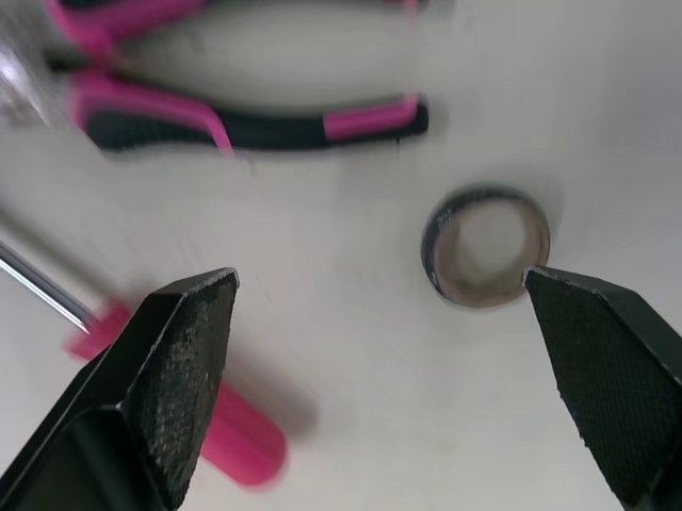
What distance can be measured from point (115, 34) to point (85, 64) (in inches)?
0.60

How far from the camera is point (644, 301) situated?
0.071 metres

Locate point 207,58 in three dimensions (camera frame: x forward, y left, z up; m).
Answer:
(0.119, 0.038, 0.057)

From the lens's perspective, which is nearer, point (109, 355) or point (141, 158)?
point (109, 355)

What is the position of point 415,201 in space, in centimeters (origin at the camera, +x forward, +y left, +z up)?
(13.7, -2.4, 1.8)

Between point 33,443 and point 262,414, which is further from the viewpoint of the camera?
point 262,414

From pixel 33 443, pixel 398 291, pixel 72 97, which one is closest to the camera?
pixel 33 443

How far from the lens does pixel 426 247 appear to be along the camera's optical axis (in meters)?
0.139

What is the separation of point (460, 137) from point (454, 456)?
12.2cm

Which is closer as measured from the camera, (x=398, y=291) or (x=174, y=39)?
(x=174, y=39)

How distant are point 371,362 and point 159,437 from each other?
0.341ft

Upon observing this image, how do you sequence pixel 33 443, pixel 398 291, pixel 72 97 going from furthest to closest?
pixel 398 291 > pixel 72 97 > pixel 33 443

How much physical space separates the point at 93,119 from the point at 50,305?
0.065 meters

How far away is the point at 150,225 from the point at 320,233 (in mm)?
55

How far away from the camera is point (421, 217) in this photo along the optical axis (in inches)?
5.46

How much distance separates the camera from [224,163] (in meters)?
0.129

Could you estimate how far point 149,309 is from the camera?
0.224 feet

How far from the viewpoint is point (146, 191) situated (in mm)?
130

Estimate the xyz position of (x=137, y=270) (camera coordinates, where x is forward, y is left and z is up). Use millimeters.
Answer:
(139, 68, -5)

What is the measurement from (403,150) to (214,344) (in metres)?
0.083

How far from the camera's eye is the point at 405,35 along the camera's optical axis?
12.1 centimetres

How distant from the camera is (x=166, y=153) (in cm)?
12.7

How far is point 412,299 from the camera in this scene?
0.484 ft
